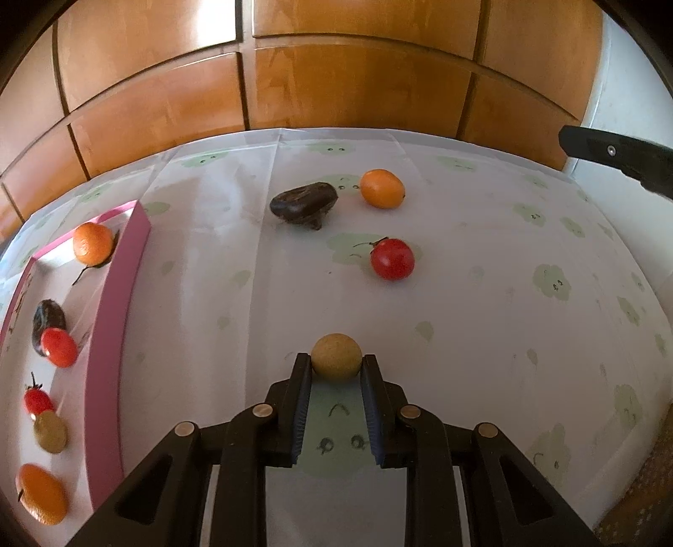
(1) Depth to point (441, 414), please. Tell me briefly.
Solution: About 11.4 centimetres from the camera.
(2) For my depth test, please say which of point (194, 386) and point (373, 331) is the farther object. Answer in a sentence.
Solution: That's point (373, 331).
(3) Estimate depth: point (329, 256). Answer in a sentence.
Solution: It's about 17.6 centimetres away.
(4) How far from the camera would you say point (413, 139) is? Tell me briefly.
Solution: Roughly 33.6 centimetres from the viewpoint.
(5) Between point (309, 217) and point (208, 129), which is nearer the lens? Answer in a sentence.
Solution: Point (309, 217) is the nearer one.
